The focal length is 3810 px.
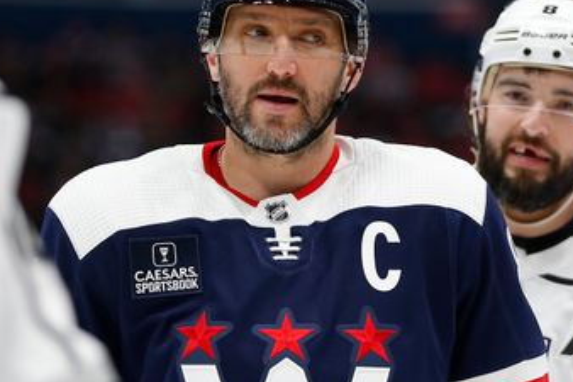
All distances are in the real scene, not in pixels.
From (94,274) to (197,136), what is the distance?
69.1 feet

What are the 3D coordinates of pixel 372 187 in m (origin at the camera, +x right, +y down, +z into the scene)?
(0.10, 0.00, 4.58)

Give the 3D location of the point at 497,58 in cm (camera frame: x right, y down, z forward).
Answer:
(33, -21, 593)

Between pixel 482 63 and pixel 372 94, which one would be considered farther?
pixel 372 94

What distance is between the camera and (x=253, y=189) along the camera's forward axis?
4.60 metres

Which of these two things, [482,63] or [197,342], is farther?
[482,63]

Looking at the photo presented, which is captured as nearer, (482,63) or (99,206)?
(99,206)

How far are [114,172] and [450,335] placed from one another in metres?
0.48

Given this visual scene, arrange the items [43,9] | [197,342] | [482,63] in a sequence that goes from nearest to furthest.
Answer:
1. [197,342]
2. [482,63]
3. [43,9]

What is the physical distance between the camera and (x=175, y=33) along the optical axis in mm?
25827

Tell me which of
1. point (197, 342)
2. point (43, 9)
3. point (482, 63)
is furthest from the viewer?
point (43, 9)

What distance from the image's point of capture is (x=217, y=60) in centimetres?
483

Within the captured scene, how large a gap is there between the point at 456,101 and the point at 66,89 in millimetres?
2651

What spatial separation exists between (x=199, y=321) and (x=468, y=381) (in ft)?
1.10

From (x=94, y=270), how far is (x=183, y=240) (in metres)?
0.11

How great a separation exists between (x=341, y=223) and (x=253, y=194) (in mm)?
148

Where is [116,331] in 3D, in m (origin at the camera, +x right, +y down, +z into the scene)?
(-0.20, 0.17, 4.52)

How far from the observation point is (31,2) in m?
24.7

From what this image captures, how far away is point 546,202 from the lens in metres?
5.74

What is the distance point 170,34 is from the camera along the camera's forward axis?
84.9 ft

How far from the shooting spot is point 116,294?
4.49 metres

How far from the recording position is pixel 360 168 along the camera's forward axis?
464 centimetres

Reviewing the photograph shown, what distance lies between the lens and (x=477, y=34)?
25.3 m
